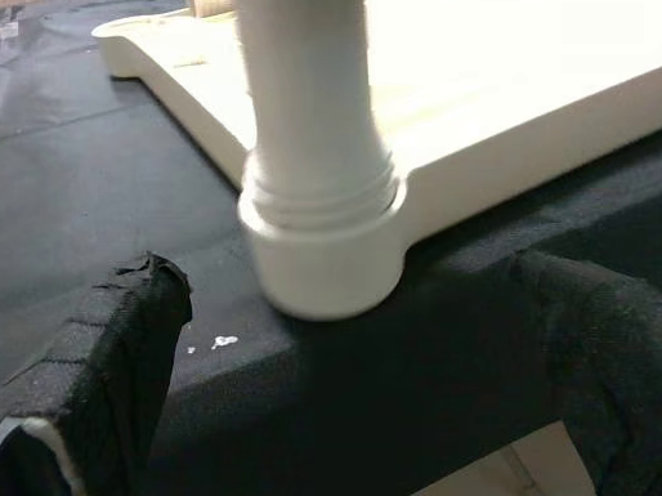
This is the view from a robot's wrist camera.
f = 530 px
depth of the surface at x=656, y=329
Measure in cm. Approx. 7.3 cm
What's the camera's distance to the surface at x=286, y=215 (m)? Approx. 0.155 m
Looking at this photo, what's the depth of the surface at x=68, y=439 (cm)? Approx. 6.2 cm
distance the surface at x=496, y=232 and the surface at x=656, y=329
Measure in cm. Approx. 13.0 cm
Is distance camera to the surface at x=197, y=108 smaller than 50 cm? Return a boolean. True
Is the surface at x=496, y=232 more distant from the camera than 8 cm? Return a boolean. True
